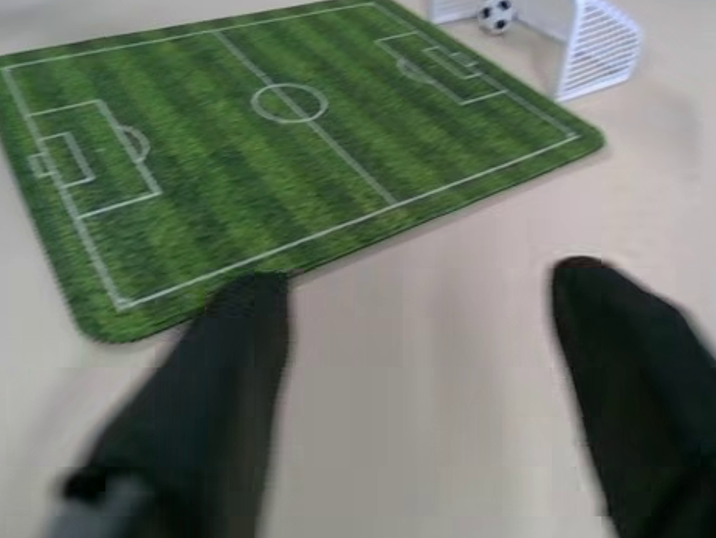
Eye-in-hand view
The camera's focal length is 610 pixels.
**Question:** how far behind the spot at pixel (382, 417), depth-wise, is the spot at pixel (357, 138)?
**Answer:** 9.4 centimetres

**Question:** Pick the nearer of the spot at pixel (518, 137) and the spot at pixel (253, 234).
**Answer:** the spot at pixel (253, 234)

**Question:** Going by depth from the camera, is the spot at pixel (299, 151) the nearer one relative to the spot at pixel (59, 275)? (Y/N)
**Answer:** N

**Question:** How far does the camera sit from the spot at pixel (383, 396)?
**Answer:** 17.3 centimetres

